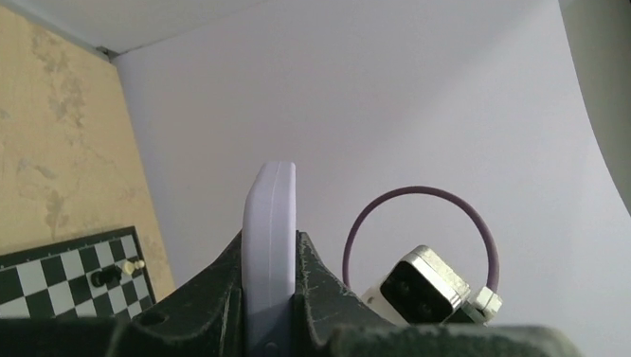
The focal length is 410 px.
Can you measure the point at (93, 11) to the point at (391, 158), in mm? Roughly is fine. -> 630
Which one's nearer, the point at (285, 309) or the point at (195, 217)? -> point at (285, 309)
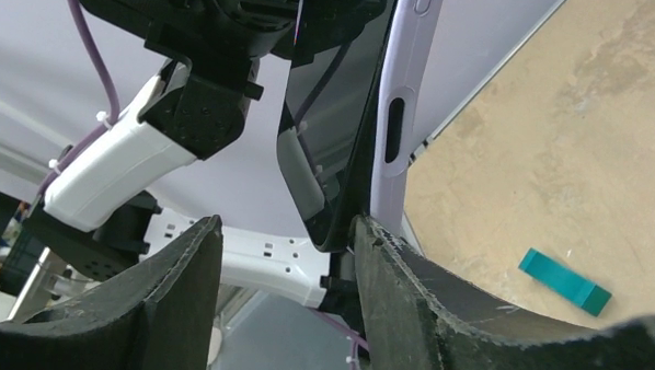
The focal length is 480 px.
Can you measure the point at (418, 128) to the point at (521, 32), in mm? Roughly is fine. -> 205
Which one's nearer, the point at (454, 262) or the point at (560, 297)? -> point at (560, 297)
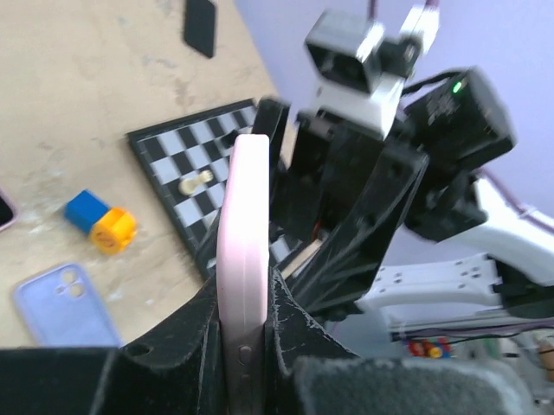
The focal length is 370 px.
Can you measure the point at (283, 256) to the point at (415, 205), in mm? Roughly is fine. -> 395
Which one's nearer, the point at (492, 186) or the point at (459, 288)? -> point at (492, 186)
